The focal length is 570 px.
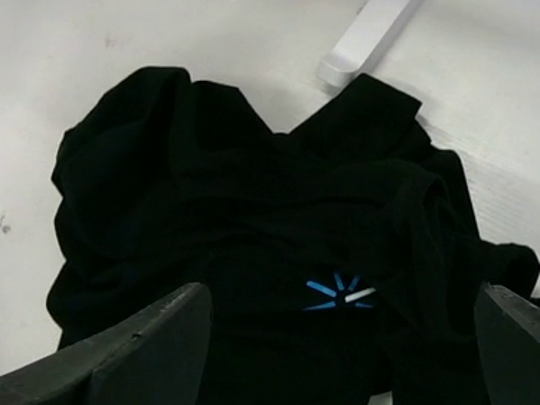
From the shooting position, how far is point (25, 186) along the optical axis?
0.52 metres

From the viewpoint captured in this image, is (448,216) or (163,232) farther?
(163,232)

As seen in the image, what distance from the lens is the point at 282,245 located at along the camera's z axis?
0.36 meters

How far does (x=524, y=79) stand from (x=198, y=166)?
0.810 ft

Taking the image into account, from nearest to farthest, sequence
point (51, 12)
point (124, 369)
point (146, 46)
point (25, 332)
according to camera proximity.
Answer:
point (124, 369) < point (25, 332) < point (146, 46) < point (51, 12)

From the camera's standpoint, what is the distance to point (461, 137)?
408 millimetres

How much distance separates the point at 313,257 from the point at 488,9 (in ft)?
0.82

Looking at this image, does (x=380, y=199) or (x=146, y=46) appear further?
(x=146, y=46)

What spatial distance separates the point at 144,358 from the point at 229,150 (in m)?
0.27

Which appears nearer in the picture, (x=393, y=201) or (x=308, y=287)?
(x=393, y=201)

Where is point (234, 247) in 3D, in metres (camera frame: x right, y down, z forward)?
(-0.023, 0.029, 0.377)

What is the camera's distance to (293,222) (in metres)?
0.35

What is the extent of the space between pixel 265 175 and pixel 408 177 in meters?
0.11

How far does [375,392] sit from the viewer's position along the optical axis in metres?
0.35

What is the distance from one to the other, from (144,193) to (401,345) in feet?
0.69

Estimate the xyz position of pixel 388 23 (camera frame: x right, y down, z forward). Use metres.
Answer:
(0.092, -0.138, 0.434)

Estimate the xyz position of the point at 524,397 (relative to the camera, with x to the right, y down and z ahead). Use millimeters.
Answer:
(48, 37, 100)

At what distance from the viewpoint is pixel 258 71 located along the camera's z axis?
0.48m

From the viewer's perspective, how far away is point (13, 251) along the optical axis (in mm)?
507

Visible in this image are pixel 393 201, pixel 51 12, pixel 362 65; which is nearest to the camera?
pixel 393 201

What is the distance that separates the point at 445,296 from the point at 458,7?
264 millimetres

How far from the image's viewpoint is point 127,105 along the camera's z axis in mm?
431

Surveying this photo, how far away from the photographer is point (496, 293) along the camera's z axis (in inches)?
4.94
